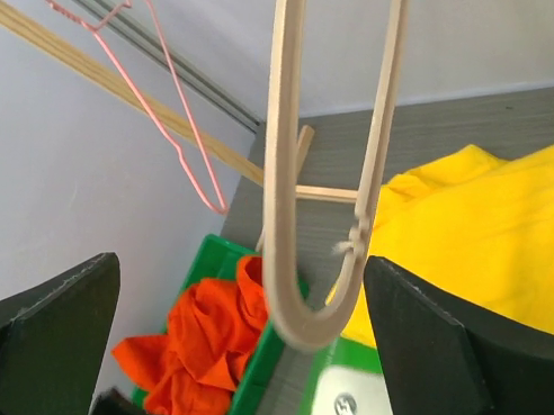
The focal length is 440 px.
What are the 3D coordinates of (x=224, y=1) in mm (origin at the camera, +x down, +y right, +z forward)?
(-304, -78, 645)

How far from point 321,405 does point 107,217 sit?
641mm

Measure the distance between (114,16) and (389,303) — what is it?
77.0 centimetres

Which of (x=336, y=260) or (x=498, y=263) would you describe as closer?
(x=498, y=263)

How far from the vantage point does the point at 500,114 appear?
0.622 meters

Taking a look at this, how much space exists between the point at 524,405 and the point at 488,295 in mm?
428

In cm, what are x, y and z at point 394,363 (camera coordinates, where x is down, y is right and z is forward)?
(4.2, 3.1, 12.0)

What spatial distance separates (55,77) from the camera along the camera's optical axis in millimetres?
694

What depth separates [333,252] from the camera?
2.187 ft

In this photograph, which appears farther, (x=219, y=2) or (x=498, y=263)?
(x=219, y=2)

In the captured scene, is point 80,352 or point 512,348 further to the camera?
point 80,352

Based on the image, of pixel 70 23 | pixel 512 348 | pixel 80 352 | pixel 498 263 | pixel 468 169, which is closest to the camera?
pixel 512 348

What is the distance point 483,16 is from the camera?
1.742ft

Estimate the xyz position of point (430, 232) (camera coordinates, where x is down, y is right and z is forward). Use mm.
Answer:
(28, 172, 506)

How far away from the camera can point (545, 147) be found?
1.855 ft

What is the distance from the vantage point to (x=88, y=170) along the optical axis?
745 mm

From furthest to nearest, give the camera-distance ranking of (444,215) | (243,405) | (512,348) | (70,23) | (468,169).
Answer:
(70,23), (243,405), (468,169), (444,215), (512,348)

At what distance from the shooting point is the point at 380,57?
66.1 cm

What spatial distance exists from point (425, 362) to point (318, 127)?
0.771 meters

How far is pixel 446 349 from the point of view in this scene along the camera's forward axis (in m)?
0.089

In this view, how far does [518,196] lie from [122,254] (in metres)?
0.633

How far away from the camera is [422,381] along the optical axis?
0.331 feet

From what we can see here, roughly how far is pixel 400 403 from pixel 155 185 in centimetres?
77.5
